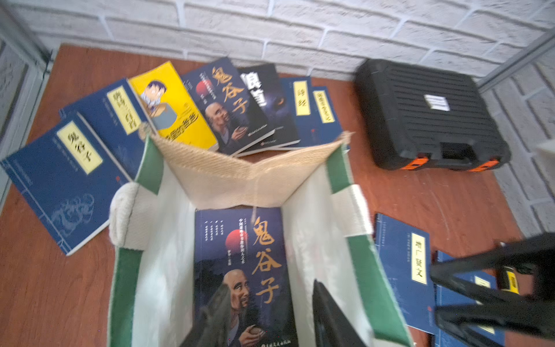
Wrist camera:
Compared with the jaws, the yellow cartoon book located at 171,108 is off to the left.
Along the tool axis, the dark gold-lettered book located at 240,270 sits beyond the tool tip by 15.0 cm.
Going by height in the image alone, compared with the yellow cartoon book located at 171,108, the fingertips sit lower.
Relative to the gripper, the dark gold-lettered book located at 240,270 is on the left.
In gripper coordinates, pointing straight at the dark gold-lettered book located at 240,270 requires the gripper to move down.
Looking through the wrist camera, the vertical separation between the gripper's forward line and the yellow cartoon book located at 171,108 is 2.8 cm up.
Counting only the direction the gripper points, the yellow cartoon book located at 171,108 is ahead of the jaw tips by 33.8 cm.
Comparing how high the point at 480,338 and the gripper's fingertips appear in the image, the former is lower.
